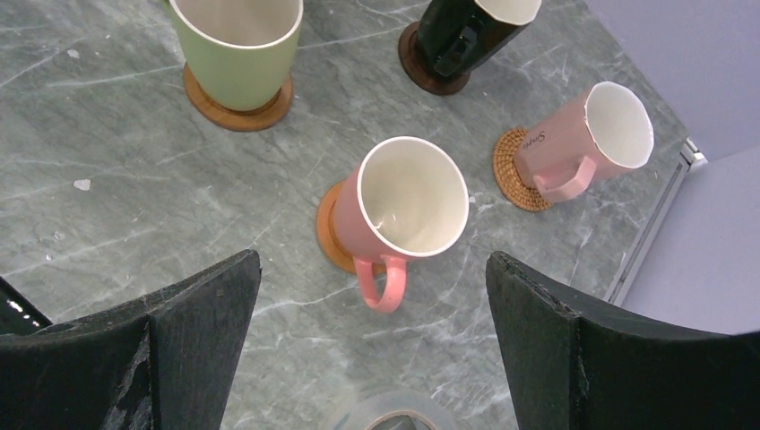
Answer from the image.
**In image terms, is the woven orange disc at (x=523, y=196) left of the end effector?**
no

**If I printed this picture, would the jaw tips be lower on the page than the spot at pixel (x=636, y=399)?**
No.

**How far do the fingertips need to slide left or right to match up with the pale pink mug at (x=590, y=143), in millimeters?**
Looks like 175 millimeters right.

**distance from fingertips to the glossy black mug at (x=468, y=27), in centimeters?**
My estimate: 25.9 centimeters.

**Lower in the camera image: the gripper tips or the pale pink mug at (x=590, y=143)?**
The gripper tips are lower in the camera image.

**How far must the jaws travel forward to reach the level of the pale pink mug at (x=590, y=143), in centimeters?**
Approximately 17.2 centimeters.

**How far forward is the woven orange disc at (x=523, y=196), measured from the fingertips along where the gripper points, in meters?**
Roughly 0.207 meters ahead of the tips.

